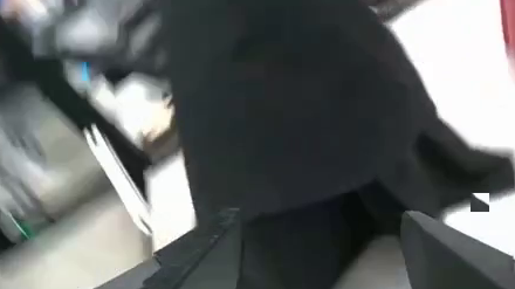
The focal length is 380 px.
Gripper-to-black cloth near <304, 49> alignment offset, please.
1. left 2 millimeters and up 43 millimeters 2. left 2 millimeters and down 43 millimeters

1. left 2 millimeters and up 43 millimeters

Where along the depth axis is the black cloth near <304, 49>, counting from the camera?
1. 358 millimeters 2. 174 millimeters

2. 174 millimeters

